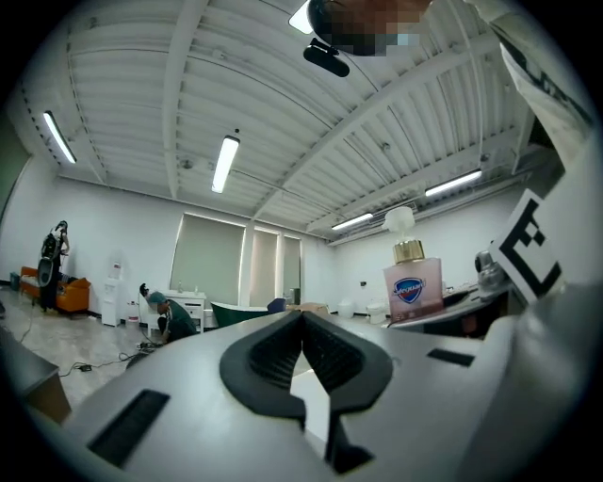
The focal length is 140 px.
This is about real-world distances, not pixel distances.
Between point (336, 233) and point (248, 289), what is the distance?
363.1 centimetres

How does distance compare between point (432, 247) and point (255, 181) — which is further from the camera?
point (432, 247)

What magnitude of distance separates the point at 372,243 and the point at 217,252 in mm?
4551

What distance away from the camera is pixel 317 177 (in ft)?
8.277

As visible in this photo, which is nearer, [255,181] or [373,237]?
[255,181]

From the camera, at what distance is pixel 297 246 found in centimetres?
475.5

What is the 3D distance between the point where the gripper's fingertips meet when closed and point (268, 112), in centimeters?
203.8

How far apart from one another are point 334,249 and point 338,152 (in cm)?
418.8

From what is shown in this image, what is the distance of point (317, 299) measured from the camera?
4.571 m

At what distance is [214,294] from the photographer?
2.873 meters

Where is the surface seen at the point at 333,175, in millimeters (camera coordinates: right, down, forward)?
(613, -1210, 2473)

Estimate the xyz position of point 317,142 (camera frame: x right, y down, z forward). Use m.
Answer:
(0.243, -1.402, 1.792)

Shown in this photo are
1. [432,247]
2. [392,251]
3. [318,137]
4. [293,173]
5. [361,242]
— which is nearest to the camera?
[318,137]

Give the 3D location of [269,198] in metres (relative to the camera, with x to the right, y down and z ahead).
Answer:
(-0.621, -0.876, 2.836)

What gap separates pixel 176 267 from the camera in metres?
2.476

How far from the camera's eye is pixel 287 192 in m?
2.568

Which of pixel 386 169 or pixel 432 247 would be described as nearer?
pixel 386 169

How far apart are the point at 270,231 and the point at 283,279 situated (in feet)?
4.783

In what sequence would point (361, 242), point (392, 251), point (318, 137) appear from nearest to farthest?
point (318, 137), point (392, 251), point (361, 242)

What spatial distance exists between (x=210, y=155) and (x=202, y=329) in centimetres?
300.8

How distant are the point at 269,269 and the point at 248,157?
2.886 meters

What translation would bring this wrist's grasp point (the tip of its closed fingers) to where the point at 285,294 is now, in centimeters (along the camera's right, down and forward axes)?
(-45.4, 154.5, 394.8)

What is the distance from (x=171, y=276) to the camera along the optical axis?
2.351 meters

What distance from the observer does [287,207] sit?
3.583 meters

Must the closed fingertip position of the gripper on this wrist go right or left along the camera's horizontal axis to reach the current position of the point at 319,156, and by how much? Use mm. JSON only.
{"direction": "right", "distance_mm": 267}

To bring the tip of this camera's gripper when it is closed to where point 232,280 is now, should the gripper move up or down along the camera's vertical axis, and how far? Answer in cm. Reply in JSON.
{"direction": "down", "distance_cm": 91.8}

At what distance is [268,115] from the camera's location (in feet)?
4.505
